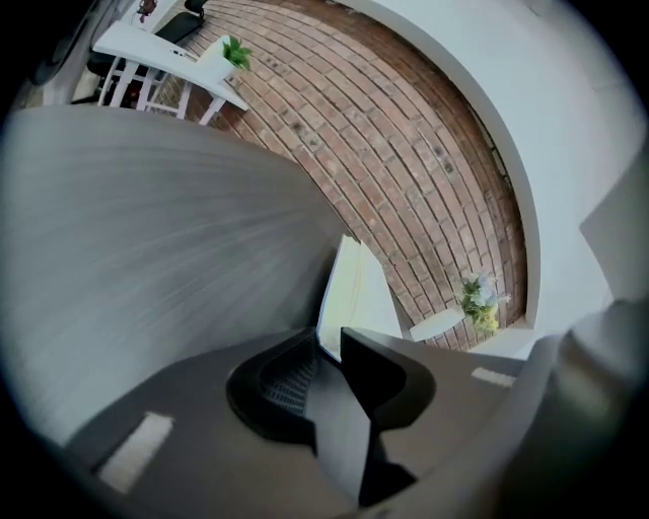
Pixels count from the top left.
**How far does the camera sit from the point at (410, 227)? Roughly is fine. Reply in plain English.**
The depth of the point at (410, 227) is 52cm.

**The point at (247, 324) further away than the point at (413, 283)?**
Nope.

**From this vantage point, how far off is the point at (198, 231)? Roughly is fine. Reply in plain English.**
The point at (198, 231) lies at roughly 9cm from the camera.

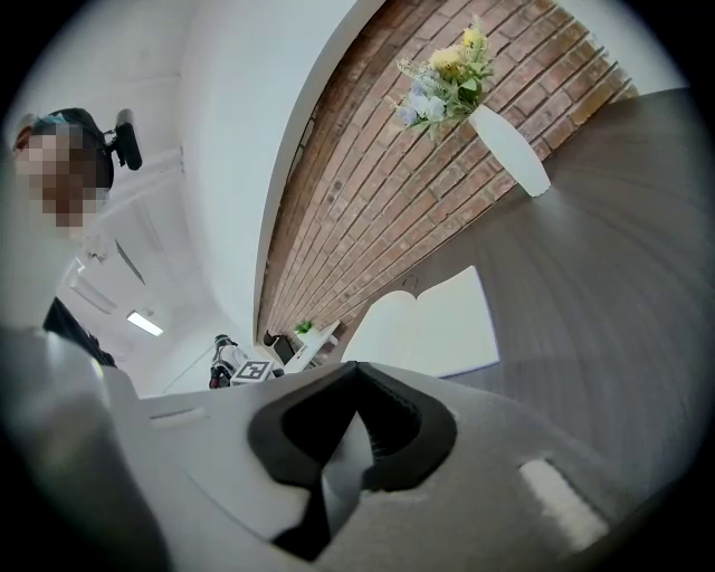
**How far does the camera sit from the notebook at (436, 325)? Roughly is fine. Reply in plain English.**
The depth of the notebook at (436, 325) is 26cm.

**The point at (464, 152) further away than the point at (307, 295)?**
Nope.

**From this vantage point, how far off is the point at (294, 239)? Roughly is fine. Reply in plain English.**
The point at (294, 239) lies at roughly 92cm from the camera.

